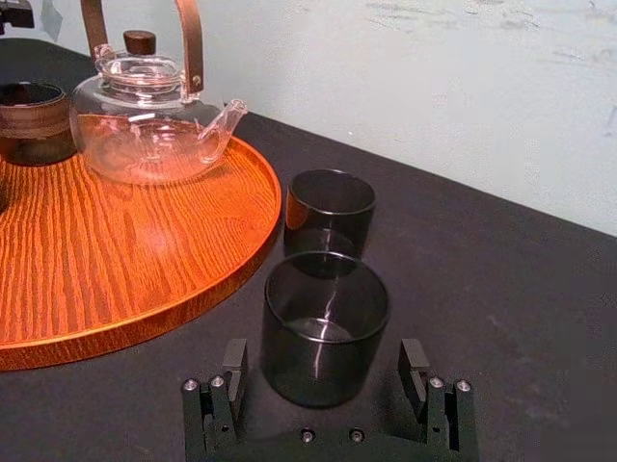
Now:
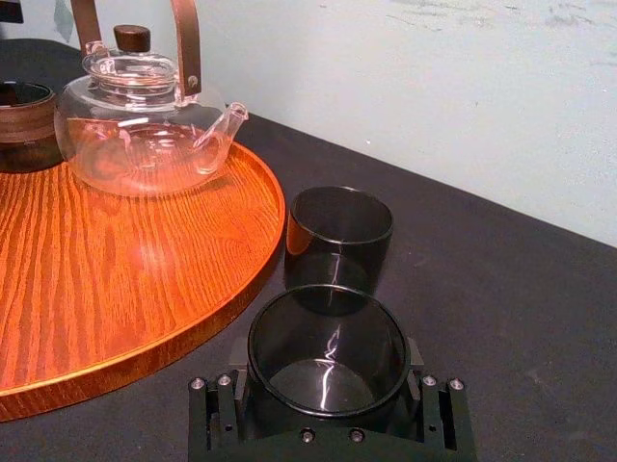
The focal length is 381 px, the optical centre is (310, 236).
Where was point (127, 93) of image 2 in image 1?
[136, 92]
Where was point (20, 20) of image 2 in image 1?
[32, 25]
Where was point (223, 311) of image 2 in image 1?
[235, 275]
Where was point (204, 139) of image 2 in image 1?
[207, 131]
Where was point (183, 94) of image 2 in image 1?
[188, 92]
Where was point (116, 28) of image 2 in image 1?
[125, 33]
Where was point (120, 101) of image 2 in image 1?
[129, 99]
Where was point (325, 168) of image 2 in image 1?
[312, 157]
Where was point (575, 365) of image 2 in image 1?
[525, 310]
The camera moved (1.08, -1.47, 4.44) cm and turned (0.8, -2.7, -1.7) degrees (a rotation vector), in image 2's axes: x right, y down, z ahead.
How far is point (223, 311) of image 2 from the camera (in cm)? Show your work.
Match in image 1: (235, 275)
Lens distortion: small
Without the rotation = (235, 275) rotated by (-0.8, 2.7, 1.7) degrees = (252, 278)
Disparity in y = 278 - 311 = -33 px
Pixels from centre = 278 - 236 = 42 px
Depth = (focal length * move down - pixels from centre * move ahead) / disparity = (381 * (-1.47) - 42 * 4.44) / (-33) = (-560.07 - 186.48) / (-33) = -746.55 / (-33) = 22.6 cm
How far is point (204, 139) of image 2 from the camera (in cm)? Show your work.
Match in image 1: (207, 131)
Lens distortion: small
Without the rotation = (207, 131) rotated by (-0.8, 2.7, 1.7) degrees = (229, 135)
Disparity in x = 229 - 204 = 25 px
Pixels from centre = 229 - 310 = -81 px
Depth = (focal length * move right - pixels from centre * move ahead) / disparity = (381 * 1.08 - (-81) * 4.44) / 25 = (411.48 - (-359.64)) / 25 = 771.12 / 25 = 30.8 cm
